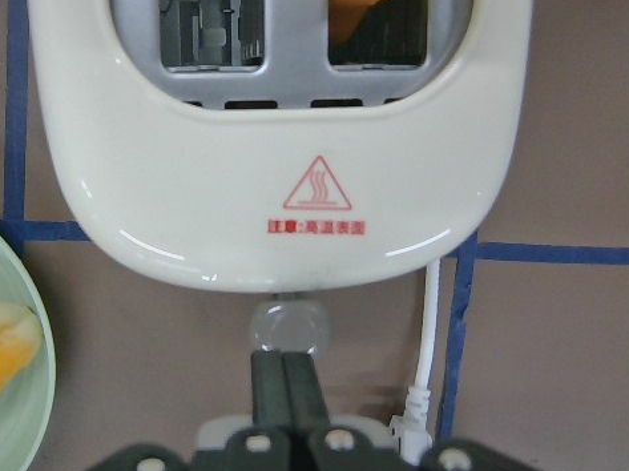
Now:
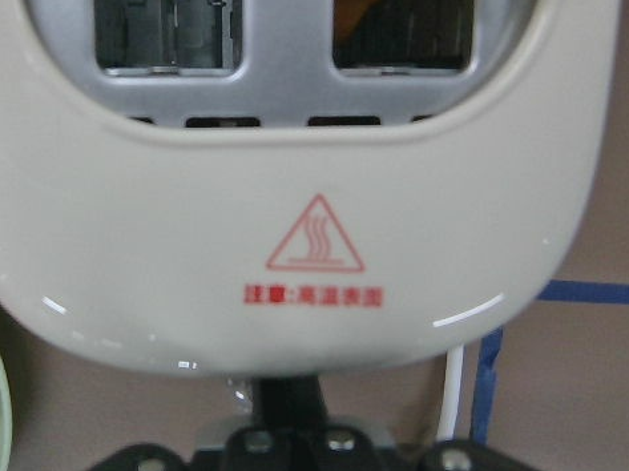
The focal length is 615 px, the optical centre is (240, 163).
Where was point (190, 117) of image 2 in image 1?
[228, 101]
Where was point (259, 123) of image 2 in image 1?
[277, 105]
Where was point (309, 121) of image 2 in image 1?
[312, 103]
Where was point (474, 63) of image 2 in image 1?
[427, 60]
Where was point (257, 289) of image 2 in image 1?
[276, 223]
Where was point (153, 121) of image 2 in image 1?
[202, 104]
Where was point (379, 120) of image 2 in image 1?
[362, 102]
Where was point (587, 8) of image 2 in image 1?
[506, 21]
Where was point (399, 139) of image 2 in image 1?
[376, 115]
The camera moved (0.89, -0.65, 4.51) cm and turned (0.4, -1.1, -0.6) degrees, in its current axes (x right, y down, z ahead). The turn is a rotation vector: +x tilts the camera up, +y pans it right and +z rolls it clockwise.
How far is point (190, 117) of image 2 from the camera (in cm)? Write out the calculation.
Match in image 1: (228, 101)
Lens distortion: small
With the camera's turn undone = (228, 101) rotated by (-0.4, 1.1, 0.6) degrees = (240, 105)
Disparity in x = 240 − 190 = 50 px
Pixels from centre = 240 − 240 = 0 px
Depth = (focal length × move right − pixels from centre × move ahead) / disparity = (615 × 0.89 − 0 × 4.51) / 50 = (547.35 − 0) / 50 = 547.35 / 50 = 10.9 cm
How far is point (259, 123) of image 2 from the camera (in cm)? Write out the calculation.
Match in image 1: (277, 105)
Lens distortion: small
With the camera's turn undone = (277, 105) rotated by (-0.4, 1.1, 0.6) degrees = (289, 110)
Disparity in x = 289 − 259 = 30 px
Pixels from centre = 289 − 240 = 49 px
Depth = (focal length × move right − pixels from centre × move ahead) / disparity = (615 × 0.89 − 49 × 4.51) / 30 = (547.35 − 220.99) / 30 = 326.36 / 30 = 10.9 cm
